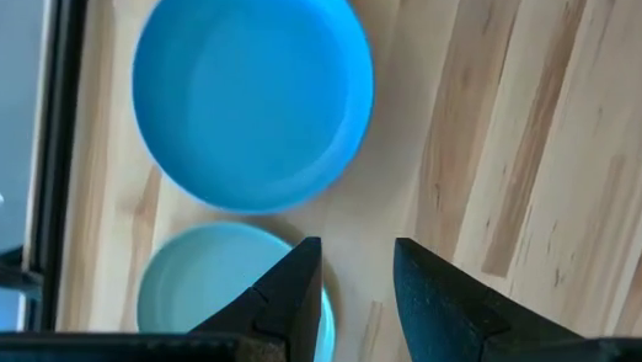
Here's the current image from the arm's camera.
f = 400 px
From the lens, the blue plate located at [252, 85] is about 13.3 inches away.
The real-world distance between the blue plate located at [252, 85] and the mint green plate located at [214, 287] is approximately 7.3 inches.
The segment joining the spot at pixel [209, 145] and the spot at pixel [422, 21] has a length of 8.0 inches.
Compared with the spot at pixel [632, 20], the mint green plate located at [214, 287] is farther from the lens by 3.4 inches.
